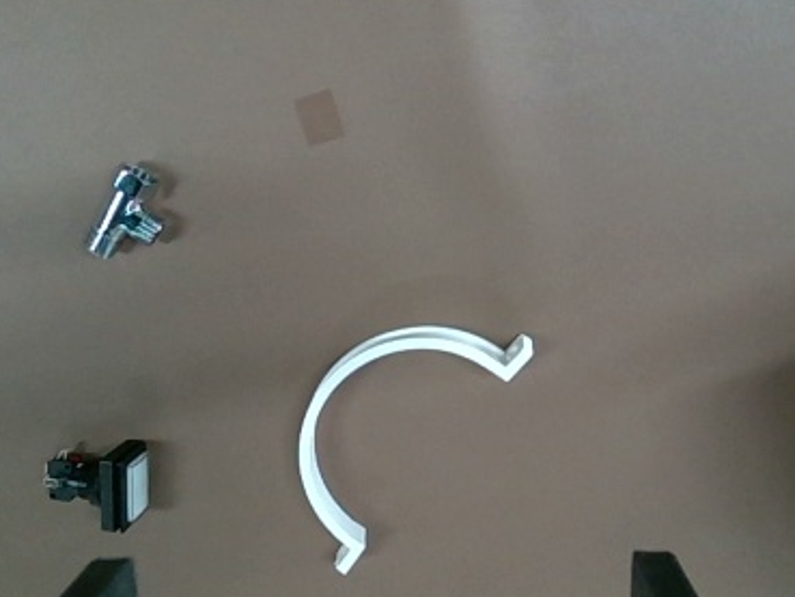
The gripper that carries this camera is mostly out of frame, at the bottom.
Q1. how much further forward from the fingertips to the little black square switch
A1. 35.7cm

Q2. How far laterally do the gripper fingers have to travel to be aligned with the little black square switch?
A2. left 20.4cm

